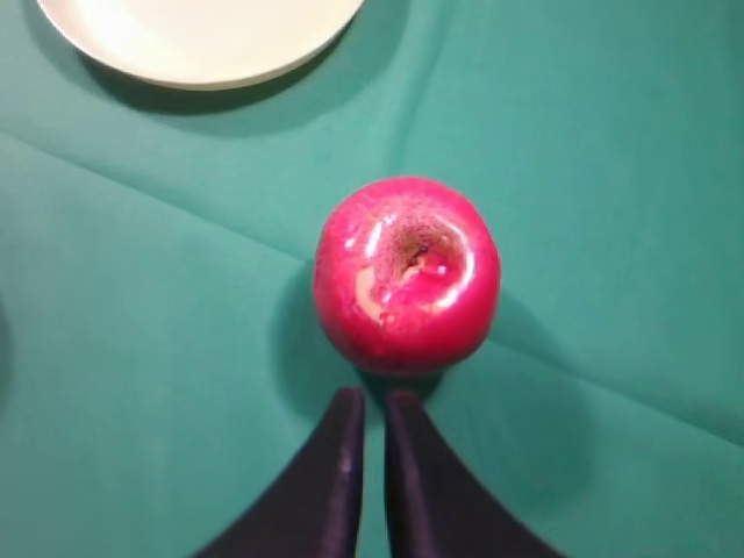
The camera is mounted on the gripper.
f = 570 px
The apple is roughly 7 cm across.
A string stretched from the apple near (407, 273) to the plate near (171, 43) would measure 19 cm.
